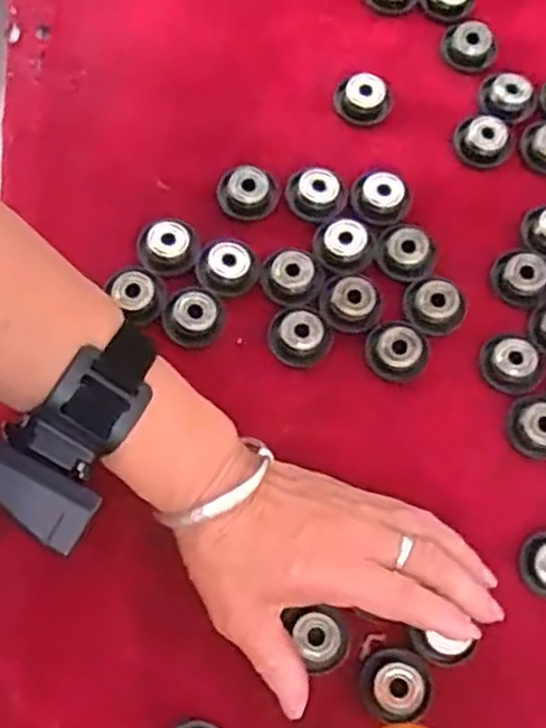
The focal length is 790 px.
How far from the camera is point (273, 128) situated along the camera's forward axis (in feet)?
1.572

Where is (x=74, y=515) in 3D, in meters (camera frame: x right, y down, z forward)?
(-0.085, 0.065, 0.328)

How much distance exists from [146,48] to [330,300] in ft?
0.674

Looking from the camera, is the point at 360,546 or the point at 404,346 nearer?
the point at 360,546

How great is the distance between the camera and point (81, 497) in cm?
32.9

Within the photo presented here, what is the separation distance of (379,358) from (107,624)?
0.191m

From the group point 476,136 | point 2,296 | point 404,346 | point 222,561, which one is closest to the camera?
point 2,296

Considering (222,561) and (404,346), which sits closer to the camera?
(222,561)

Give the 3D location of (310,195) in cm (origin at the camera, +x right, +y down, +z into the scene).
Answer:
(2.0, -9.2, 44.7)

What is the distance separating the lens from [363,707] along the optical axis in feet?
1.174

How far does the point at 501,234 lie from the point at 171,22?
24.2 cm

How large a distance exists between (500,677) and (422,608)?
0.070 m

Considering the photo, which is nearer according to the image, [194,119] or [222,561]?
[222,561]

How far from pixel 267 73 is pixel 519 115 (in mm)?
150

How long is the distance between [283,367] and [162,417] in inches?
3.70

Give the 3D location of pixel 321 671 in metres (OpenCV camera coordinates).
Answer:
(0.022, 0.142, 0.358)

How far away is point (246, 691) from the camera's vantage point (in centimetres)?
35.7

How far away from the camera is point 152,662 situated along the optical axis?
1.180ft

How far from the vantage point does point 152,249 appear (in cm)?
42.6

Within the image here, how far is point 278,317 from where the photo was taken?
1.389 ft

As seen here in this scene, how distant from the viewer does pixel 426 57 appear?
49.2 centimetres

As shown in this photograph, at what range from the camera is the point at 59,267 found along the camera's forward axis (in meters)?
0.323

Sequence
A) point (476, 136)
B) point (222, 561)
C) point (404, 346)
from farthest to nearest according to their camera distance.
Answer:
point (476, 136) → point (404, 346) → point (222, 561)
